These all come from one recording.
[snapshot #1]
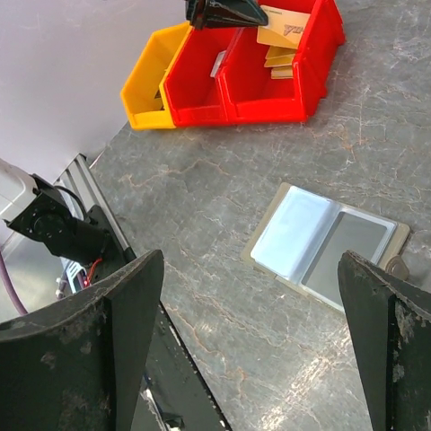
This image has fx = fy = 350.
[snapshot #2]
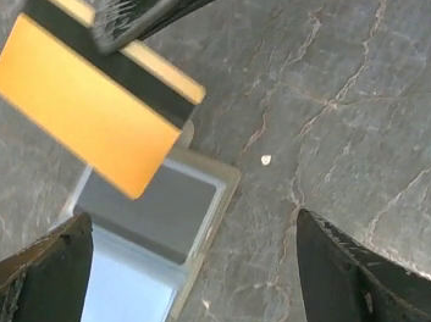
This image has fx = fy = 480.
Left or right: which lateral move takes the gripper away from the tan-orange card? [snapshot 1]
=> Left
